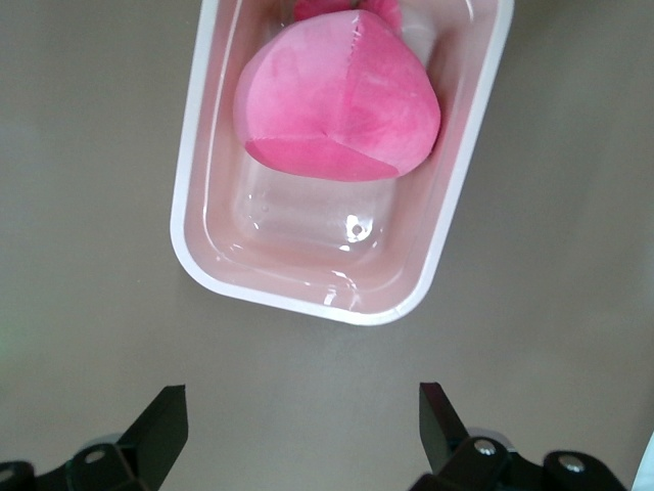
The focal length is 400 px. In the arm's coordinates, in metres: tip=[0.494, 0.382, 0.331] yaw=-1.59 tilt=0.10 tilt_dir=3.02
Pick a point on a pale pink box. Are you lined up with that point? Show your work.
Pale pink box: pixel (339, 251)
Going straight down, the gripper lands at: (320, 240)
Offset right in the picture ≈ 0.023 m
Offset up in the picture ≈ -0.013 m
Picture right, in the arm's axes = (cos(yaw), sin(yaw)) = (cos(-1.59), sin(-1.59)) = (-0.019, -1.000)
Picture up, in the arm's axes = (-sin(yaw), cos(yaw)) = (1.000, -0.019)
Move = offset right × picture right + offset up × picture up = 0.023 × (-0.019, -1.000) + (-0.013) × (1.000, -0.019) = (-0.013, -0.023) m
Goal = tip + move = (0.494, 0.382) + (-0.013, -0.023) = (0.481, 0.359) m
Length of the move = √((-0.013)² + (-0.023)²) = 0.026 m
Lined up (within 0.02 m)? 0.026 ≥ 0.02, so no
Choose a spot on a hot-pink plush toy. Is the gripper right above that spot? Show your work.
Hot-pink plush toy: pixel (334, 102)
Going straight down, the gripper lands at: (320, 240)
Offset right in the picture ≈ 0.017 m
Offset up in the picture ≈ 0.138 m
Picture right, in the arm's axes = (cos(yaw), sin(yaw)) = (cos(-1.59), sin(-1.59)) = (-0.019, -1.000)
Picture up, in the arm's axes = (-sin(yaw), cos(yaw)) = (1.000, -0.019)
Move = offset right × picture right + offset up × picture up = 0.017 × (-0.019, -1.000) + 0.138 × (1.000, -0.019) = (0.138, -0.020) m
Goal = tip + move = (0.494, 0.382) + (0.138, -0.020) = (0.632, 0.362) m
Length of the move = √(0.138² + (-0.020)²) = 0.139 m
Lined up (within 0.02 m)? 0.139 ≥ 0.02, so no
